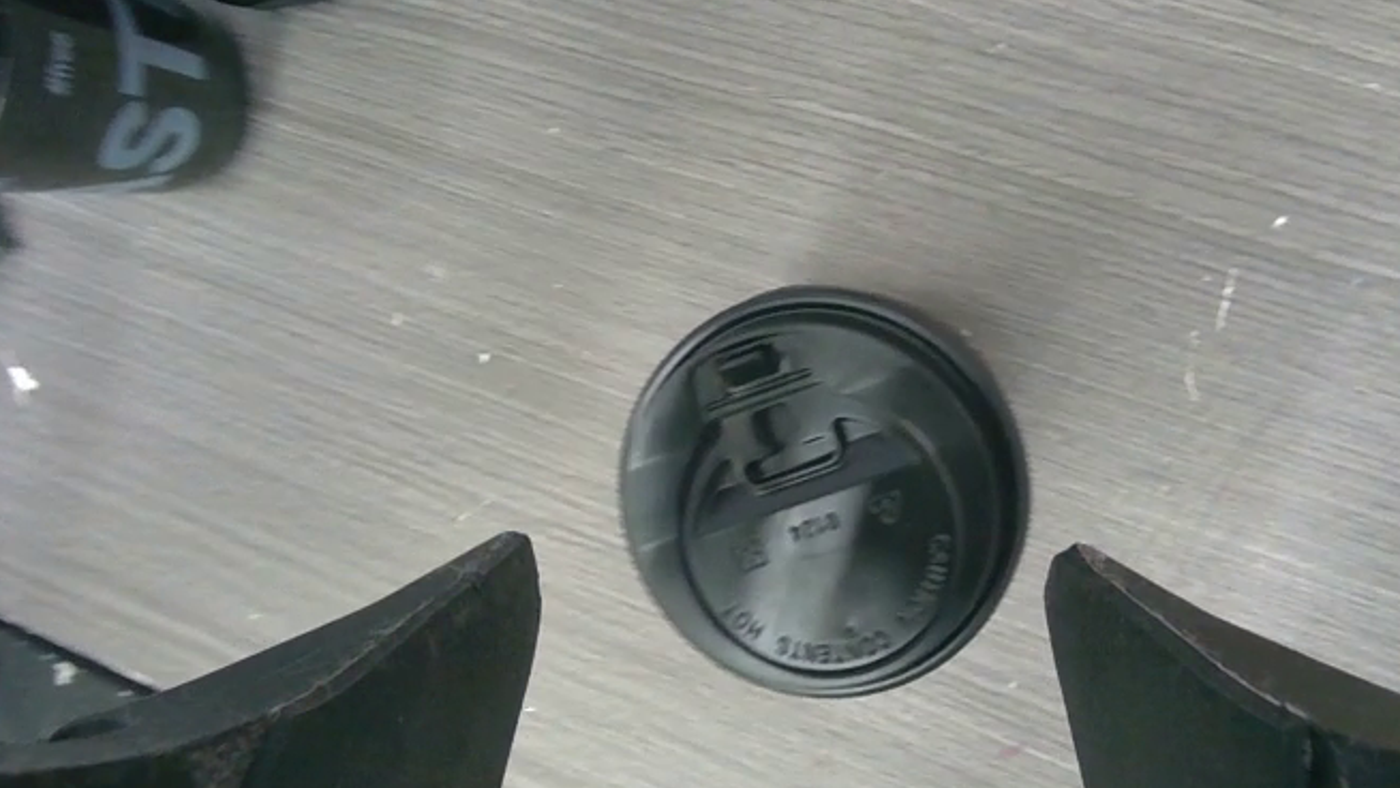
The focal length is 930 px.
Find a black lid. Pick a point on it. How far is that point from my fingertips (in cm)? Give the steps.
Where the fingertips would meet: pixel (789, 565), depth ≈ 14.9 cm
Black lid: pixel (823, 474), depth ≈ 18.9 cm
Forward = object depth - fingertip depth = 18.9 - 14.9 = 4.0 cm
Right of the fingertips ≈ 0.6 cm
Down from the fingertips ≈ -1.4 cm
Distance = sqrt(forward^2 + right^2 + down^2) = sqrt(4.0^2 + 0.6^2 + (-1.4)^2) = 4.3 cm
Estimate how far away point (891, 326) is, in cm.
18.4
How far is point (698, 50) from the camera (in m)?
0.283
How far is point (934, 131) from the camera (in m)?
0.273
